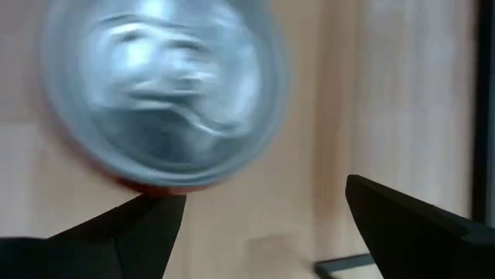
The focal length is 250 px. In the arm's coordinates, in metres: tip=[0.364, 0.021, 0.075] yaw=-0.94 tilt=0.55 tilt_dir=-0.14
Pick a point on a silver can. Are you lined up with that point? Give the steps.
Silver can: at (164, 72)
Where the gripper would land: (215, 168)
Gap right in the image ≈ -0.037 m
Gap up in the image ≈ 0.066 m
Image right, in the arm's axes = (cos(yaw), sin(yaw)) = (cos(-0.94), sin(-0.94)) = (0.590, -0.808)
Image up, in the arm's axes = (-sin(yaw), cos(yaw)) = (0.808, 0.590)
Move = gap right · image right + gap up · image up = -0.037 · (0.590, -0.808) + 0.066 · (0.808, 0.590) = (0.031, 0.069) m
Goal = tip + move = (0.364, 0.021) + (0.031, 0.069) = (0.395, 0.090) m
Length of the move = √(0.031² + 0.069²) = 0.076 m
Lined up (within 0.02 m)? 0.076 ≥ 0.02, so no
